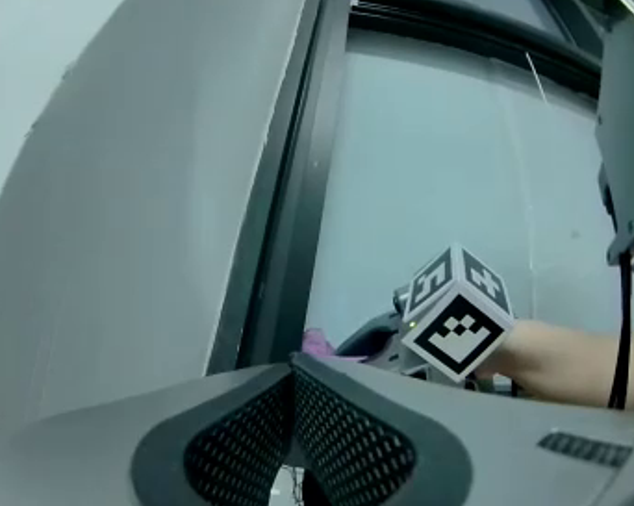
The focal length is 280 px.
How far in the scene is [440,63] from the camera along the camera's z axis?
53.8 centimetres

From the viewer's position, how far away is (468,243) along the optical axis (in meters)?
0.429

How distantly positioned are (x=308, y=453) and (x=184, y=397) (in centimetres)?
5.6

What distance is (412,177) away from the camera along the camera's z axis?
45.6cm

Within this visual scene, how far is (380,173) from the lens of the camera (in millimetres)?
455

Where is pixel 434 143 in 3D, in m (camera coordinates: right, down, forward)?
(0.220, -0.198, 0.477)

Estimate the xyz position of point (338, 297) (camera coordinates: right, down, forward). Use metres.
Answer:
(0.031, 0.064, 0.398)

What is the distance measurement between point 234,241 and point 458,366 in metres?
0.262

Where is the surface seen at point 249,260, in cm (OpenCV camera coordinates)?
(-8.0, 0.9, 32.5)

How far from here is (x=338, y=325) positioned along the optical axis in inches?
15.29

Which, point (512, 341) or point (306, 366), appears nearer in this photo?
point (306, 366)

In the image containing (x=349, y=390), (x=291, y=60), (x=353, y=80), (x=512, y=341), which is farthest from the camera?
(x=353, y=80)

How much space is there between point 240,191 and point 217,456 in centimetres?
28.9

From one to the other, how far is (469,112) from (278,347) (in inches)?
22.37

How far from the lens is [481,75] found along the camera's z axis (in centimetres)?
53.6

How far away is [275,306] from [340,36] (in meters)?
0.494

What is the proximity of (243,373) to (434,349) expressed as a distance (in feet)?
0.536

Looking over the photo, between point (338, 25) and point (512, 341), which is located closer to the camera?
point (512, 341)

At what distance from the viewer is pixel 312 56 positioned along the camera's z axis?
417 mm

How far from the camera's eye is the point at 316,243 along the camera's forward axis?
0.354 m

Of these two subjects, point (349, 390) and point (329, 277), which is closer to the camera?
point (349, 390)

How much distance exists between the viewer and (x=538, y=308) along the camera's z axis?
0.405m

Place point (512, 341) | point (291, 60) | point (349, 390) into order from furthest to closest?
point (291, 60)
point (512, 341)
point (349, 390)
